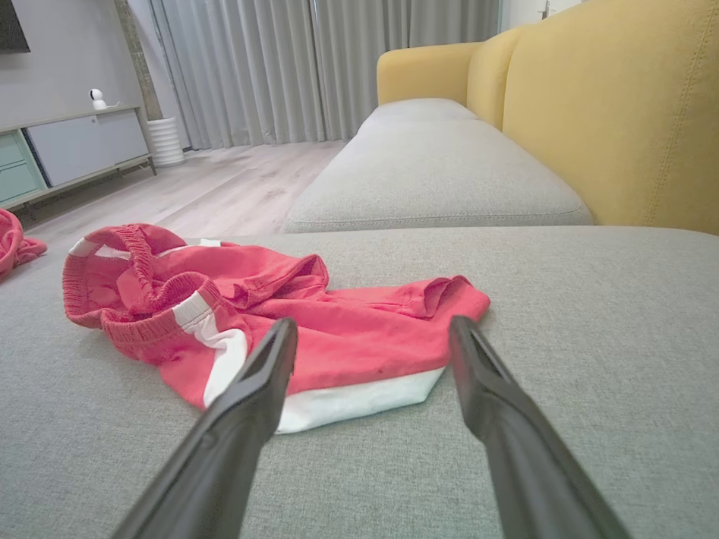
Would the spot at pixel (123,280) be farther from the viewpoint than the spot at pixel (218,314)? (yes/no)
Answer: Yes
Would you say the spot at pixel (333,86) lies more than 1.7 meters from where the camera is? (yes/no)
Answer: Yes
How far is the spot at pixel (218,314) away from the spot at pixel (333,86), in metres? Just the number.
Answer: 3.744
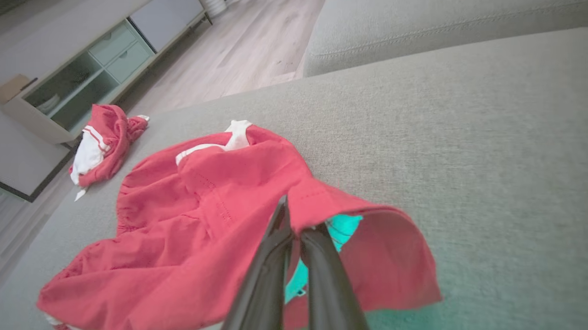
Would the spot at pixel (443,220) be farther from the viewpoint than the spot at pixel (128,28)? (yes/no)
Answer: No
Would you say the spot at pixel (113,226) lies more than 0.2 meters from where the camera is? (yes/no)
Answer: Yes
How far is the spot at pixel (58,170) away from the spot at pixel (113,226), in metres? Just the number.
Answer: 2.115
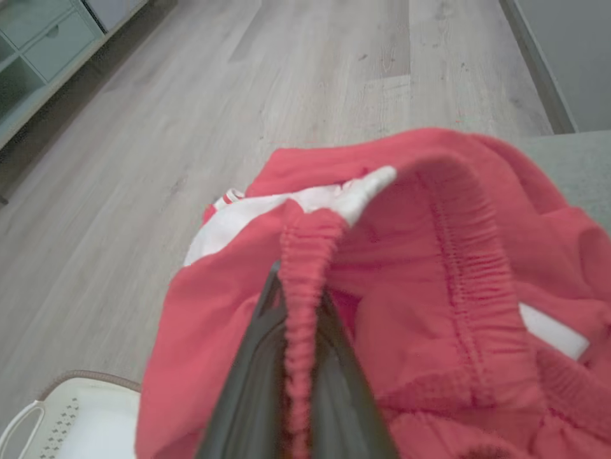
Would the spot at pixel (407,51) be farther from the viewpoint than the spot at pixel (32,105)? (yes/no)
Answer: No
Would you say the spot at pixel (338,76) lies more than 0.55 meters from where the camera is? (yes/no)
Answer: Yes
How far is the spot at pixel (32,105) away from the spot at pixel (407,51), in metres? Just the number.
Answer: 1.493
